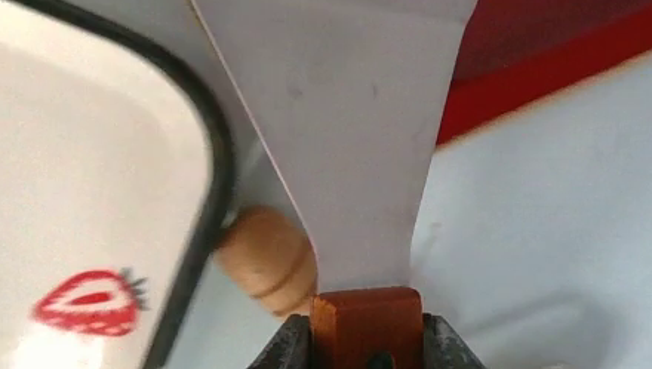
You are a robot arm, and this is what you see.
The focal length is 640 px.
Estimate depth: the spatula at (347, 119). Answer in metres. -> Roughly 0.129 metres.
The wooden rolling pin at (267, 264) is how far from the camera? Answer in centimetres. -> Roughly 21.7 centimetres.
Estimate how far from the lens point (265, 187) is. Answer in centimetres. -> Roughly 22.7 centimetres.
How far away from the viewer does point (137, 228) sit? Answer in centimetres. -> Roughly 23.1 centimetres.
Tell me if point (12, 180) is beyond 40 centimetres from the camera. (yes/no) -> No.
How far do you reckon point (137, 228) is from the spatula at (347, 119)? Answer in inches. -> Roughly 5.0 inches.
